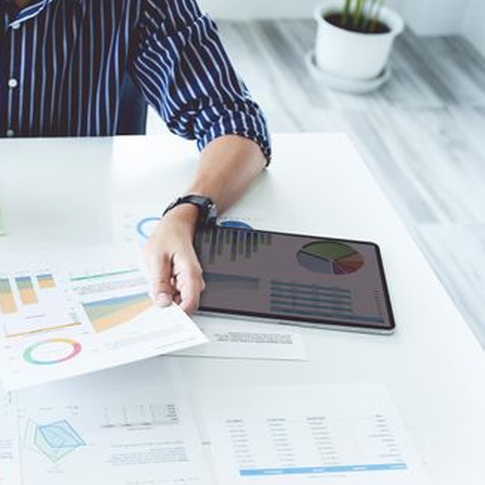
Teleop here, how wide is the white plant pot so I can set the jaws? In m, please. 0.2 meters
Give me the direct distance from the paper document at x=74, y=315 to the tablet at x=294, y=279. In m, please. 0.3 meters
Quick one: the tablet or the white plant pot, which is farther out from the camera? The white plant pot
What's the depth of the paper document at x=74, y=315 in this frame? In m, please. 1.6 meters
